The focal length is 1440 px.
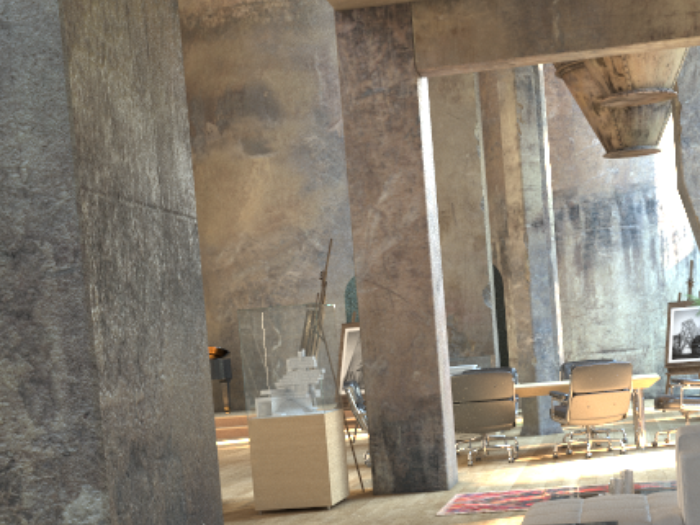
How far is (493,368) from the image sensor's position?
15.6 m

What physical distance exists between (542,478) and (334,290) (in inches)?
552

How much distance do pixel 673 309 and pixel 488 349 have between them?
363 centimetres

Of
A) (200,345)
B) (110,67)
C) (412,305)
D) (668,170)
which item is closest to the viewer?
(110,67)

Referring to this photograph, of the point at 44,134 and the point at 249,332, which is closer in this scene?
the point at 44,134

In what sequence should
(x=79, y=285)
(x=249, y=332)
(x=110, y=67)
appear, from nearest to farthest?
(x=79, y=285), (x=110, y=67), (x=249, y=332)

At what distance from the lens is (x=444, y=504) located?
10.3 metres

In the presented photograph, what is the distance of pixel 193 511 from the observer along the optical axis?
181 inches

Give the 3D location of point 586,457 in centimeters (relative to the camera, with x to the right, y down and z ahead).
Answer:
(221, 181, 1331)

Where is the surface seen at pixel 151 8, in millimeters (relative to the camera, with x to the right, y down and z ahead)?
(-633, -798, 4728)

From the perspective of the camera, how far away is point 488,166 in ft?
83.3

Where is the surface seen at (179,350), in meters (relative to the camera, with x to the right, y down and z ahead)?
(-0.55, 0.29, 4.63)

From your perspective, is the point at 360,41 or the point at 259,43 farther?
the point at 259,43

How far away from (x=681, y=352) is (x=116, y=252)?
1701 centimetres

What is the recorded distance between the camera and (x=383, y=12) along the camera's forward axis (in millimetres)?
11641

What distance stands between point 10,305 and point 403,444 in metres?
7.75

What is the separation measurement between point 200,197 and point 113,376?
871 inches

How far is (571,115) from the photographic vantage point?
24679 millimetres

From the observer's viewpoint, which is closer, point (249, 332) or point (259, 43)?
point (259, 43)

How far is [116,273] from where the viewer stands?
4.12 meters

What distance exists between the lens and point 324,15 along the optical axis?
25991mm

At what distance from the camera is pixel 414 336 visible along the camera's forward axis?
1147 centimetres

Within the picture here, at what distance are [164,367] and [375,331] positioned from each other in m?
7.11
